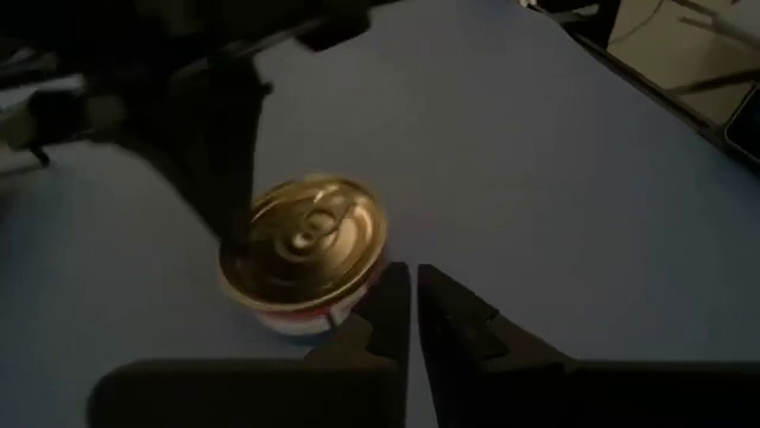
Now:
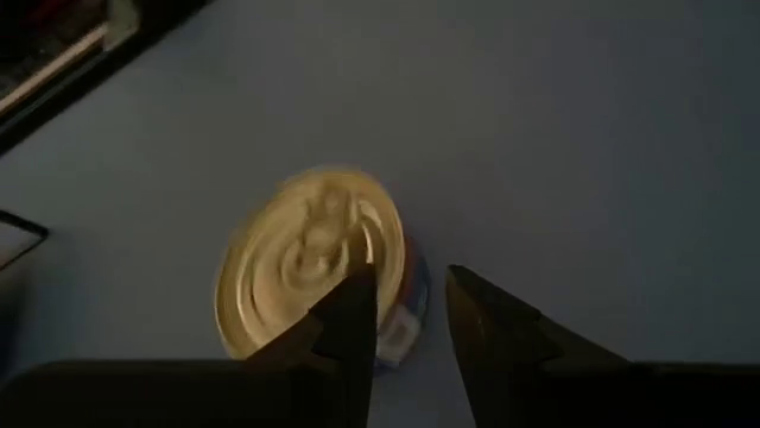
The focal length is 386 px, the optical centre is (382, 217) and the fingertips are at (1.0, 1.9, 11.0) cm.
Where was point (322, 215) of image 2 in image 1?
[325, 207]
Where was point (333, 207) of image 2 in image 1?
[336, 204]
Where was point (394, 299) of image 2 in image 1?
[357, 281]
